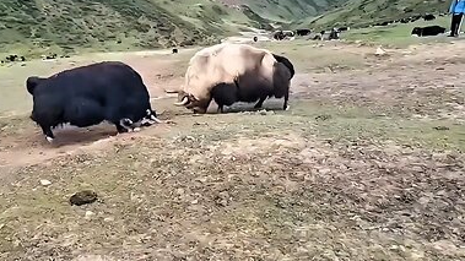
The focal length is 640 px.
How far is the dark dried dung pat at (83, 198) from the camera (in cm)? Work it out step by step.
Endpoints: (69, 200), (97, 194)
True span ≈ 31.4 cm
Span in the image = √((97 - 69)² + (200 - 194)²) = 29 px
Depth = focal length × true span / span in the image = 640 × 31.4 / 29 = 693.0 cm
